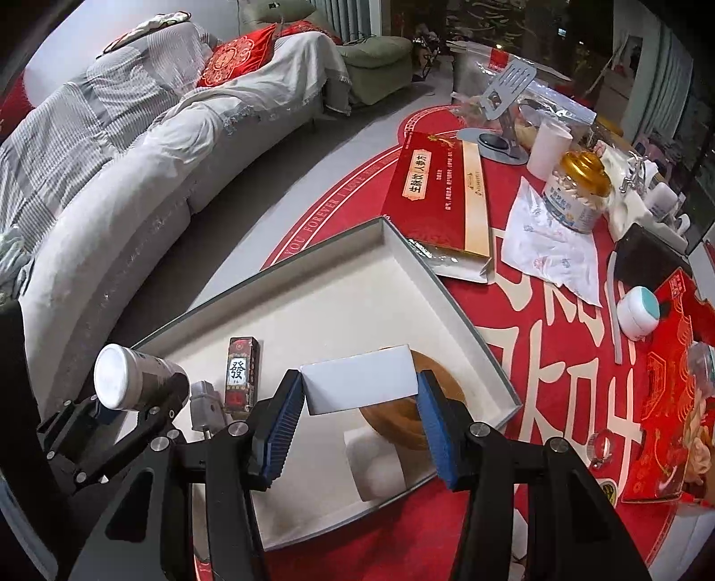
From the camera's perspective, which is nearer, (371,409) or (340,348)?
(371,409)

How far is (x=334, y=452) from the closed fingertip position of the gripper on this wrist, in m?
0.10

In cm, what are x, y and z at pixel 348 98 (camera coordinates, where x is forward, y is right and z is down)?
(118.0, -6.4, -111.3)

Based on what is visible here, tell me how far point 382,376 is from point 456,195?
0.909 feet

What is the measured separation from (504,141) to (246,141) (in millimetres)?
857

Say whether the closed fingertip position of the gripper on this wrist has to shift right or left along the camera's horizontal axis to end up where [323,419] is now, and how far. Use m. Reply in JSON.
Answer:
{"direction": "left", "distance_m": 0.030}

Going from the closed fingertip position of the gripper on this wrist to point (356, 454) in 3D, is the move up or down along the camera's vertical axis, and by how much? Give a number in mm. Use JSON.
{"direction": "down", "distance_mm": 52}

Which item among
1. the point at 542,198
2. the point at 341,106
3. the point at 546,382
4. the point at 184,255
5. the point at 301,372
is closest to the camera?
the point at 301,372

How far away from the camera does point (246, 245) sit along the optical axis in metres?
0.89

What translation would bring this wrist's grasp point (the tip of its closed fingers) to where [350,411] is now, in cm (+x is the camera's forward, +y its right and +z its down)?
(7.5, -0.9, 4.6)

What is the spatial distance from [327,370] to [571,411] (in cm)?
24.3

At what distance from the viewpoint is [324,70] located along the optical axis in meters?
0.94

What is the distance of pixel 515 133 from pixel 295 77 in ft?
3.07

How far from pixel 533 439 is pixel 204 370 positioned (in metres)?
0.30

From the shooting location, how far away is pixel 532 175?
1.243ft

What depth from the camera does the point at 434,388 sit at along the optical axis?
0.332ft

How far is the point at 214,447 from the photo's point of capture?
0.06 m

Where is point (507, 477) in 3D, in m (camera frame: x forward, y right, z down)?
(0.054, 0.038, 0.044)

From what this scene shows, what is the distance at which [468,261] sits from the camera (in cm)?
26.7

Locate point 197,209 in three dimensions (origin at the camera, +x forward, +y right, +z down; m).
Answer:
(0.790, -0.563, -0.332)

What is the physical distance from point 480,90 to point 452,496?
784mm

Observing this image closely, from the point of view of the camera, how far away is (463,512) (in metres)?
0.16

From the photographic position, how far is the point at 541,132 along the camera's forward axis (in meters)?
0.31

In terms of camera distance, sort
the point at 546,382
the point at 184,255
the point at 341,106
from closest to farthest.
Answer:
the point at 546,382 → the point at 184,255 → the point at 341,106

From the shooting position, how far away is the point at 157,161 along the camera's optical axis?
546mm

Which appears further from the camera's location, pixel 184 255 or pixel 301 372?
pixel 184 255

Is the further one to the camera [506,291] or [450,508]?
[506,291]
